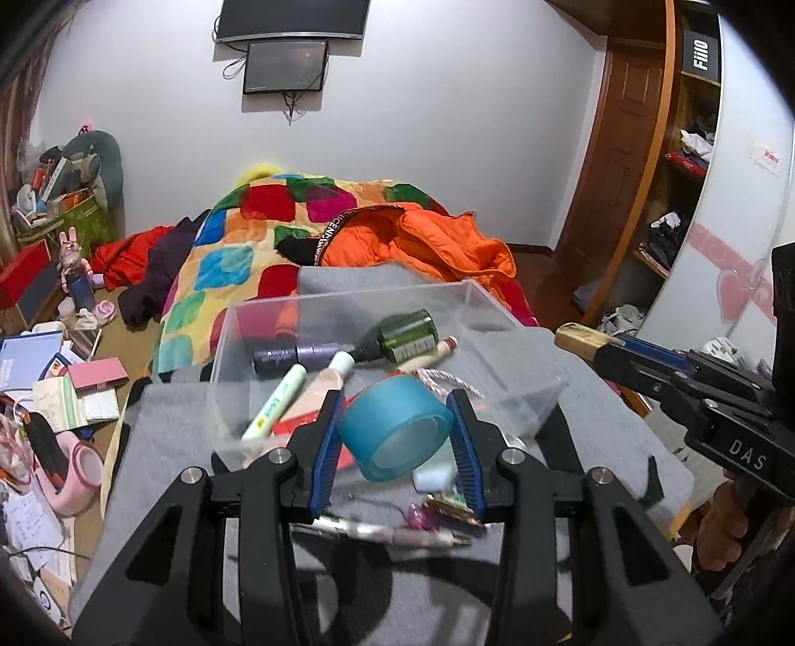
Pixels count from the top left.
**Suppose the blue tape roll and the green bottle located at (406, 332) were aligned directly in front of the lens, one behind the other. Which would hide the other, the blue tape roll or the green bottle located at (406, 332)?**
The blue tape roll.

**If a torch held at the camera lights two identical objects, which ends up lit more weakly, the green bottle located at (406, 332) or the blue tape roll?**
The green bottle.

